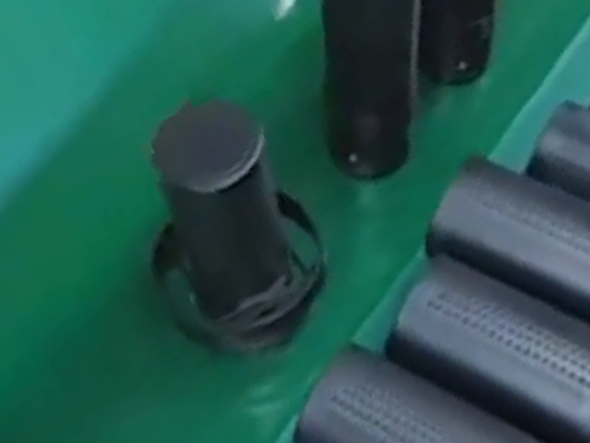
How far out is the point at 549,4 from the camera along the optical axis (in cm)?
76.8

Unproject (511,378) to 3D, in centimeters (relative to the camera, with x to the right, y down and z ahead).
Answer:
(9.2, 6.7, 43.3)

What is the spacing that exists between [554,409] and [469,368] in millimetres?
39

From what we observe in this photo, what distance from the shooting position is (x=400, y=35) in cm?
59.5

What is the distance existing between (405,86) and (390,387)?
248 mm

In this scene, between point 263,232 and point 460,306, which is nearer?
point 460,306

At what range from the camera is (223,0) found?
3.504 ft

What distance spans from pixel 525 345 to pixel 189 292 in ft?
0.703

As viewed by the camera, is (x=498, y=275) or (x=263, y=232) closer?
(x=498, y=275)

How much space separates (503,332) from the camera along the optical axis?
442mm

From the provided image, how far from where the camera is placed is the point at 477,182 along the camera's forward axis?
49.2 centimetres

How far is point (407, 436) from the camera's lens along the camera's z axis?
0.416 meters

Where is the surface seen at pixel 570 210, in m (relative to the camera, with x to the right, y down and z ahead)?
(0.128, -0.004, 0.484)

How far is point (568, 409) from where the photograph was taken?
42.5cm

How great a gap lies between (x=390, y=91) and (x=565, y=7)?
20.1 centimetres

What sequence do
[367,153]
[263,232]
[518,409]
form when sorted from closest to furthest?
1. [518,409]
2. [263,232]
3. [367,153]

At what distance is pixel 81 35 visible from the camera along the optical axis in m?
0.989

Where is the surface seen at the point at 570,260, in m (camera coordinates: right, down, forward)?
(0.123, 0.018, 0.465)

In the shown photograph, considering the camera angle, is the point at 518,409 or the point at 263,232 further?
the point at 263,232

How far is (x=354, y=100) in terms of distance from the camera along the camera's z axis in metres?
0.623

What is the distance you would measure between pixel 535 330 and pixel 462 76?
1.058ft

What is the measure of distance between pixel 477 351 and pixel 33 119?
2.055 ft

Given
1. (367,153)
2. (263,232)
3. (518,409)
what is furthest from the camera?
(367,153)
